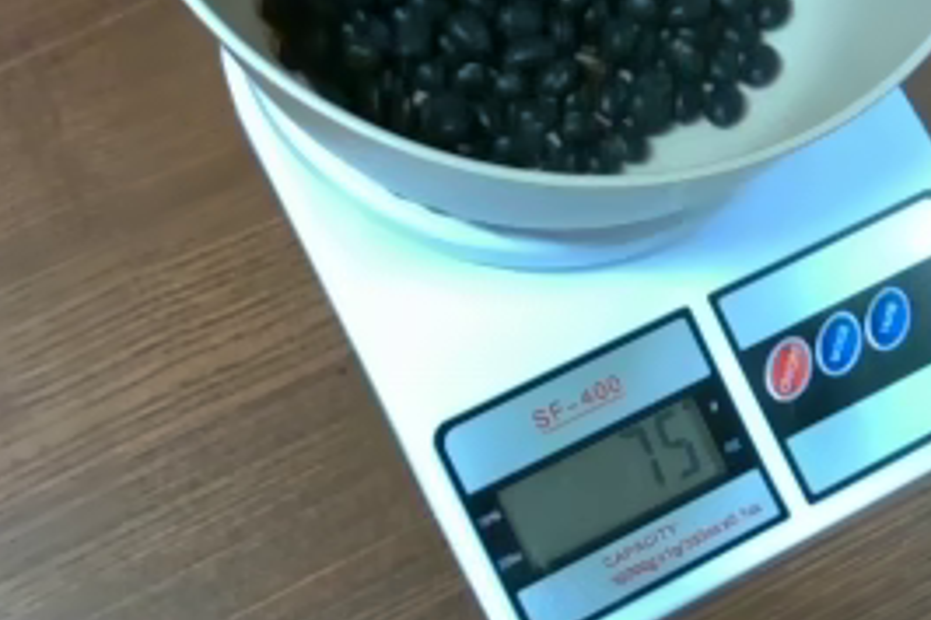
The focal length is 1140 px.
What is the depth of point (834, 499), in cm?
27.1
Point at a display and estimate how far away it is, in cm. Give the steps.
Position in the image: (565, 506)
Edges: (514, 534), (708, 437)
Size in pixels = √((708 − 514)² + (534 − 437)²) = 217 px
True size ≈ 5.1 cm
Depth = focal length × true size / size in pixels = 1140 × 5.1 / 217 = 26.8 cm
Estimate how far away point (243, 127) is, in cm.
28.8
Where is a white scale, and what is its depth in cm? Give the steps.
Position in the image: (666, 390)
Edges: (373, 376), (909, 109)
Size in pixels = √((909 − 373)² + (376 − 109)²) = 599 px
True size ≈ 14.9 cm
Depth = focal length × true size / size in pixels = 1140 × 14.9 / 599 = 28.4 cm
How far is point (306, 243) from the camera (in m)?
0.262
